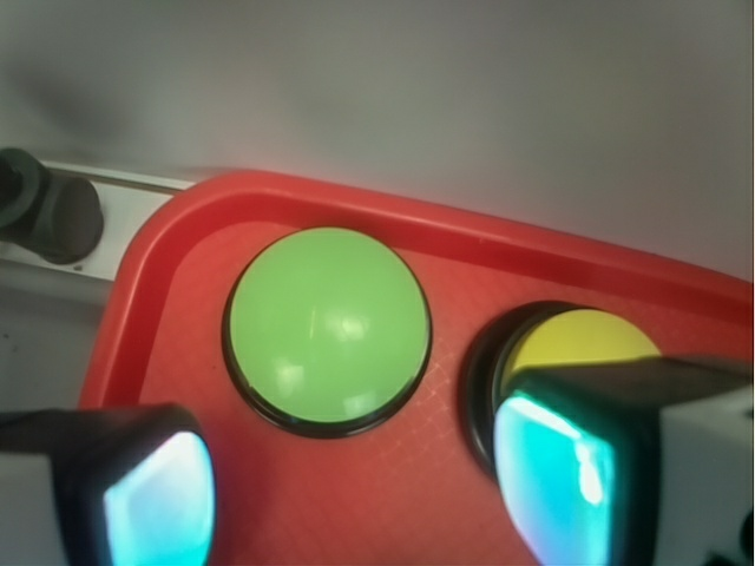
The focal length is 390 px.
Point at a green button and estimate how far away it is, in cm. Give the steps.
Position in the image: (326, 336)
Opposite edges: (327, 228), (327, 435)
Apparent size = 435 − 228 = 207 px
Actual size ≈ 7.6 cm
Distance = focal length × actual size ÷ apparent size = 390 × 7.6 ÷ 207 = 14.3 cm
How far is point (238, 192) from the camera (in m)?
0.17
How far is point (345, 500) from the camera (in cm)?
15.4
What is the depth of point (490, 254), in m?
0.18
